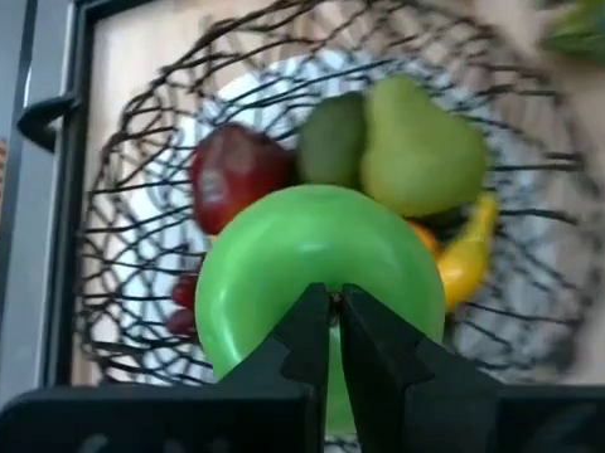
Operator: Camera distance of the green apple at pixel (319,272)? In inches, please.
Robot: approx. 4.3 inches
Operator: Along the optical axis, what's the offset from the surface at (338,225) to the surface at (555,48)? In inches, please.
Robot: approx. 8.0 inches
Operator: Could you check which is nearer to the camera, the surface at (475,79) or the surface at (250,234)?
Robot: the surface at (250,234)
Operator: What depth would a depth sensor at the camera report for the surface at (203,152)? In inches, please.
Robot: approx. 11.8 inches
